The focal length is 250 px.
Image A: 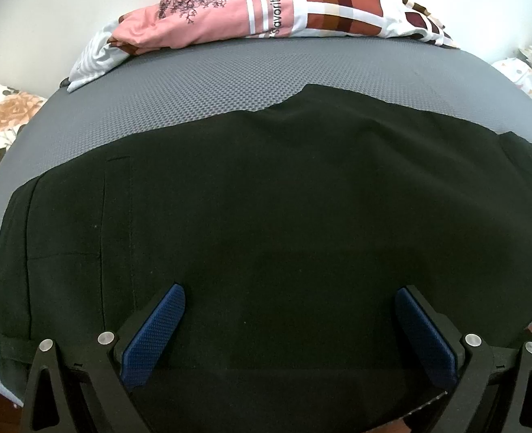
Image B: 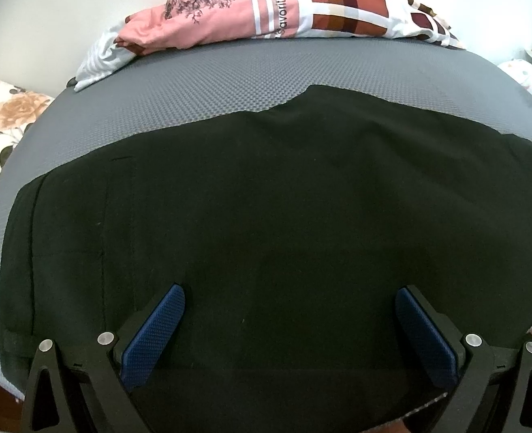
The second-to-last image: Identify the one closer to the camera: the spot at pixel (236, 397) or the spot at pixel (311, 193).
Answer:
spot at pixel (236, 397)
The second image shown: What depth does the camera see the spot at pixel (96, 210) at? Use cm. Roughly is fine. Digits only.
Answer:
12
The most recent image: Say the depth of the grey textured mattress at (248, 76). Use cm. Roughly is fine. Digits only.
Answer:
27
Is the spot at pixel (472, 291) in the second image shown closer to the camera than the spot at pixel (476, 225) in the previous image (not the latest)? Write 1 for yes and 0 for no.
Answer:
1
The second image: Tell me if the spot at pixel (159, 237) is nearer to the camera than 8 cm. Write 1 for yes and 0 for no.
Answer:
0
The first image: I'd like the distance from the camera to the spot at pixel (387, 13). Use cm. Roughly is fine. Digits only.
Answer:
33
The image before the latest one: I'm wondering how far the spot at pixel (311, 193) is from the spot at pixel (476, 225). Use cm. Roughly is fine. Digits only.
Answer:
11
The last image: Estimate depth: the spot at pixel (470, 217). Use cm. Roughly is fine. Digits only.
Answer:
12
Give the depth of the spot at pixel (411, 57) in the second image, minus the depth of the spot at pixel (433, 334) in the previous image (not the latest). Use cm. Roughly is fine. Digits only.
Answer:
25
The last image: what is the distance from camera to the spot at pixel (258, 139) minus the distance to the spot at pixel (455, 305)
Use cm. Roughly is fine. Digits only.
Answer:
6
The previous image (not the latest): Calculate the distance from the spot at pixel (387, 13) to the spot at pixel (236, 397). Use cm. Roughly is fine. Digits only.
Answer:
60
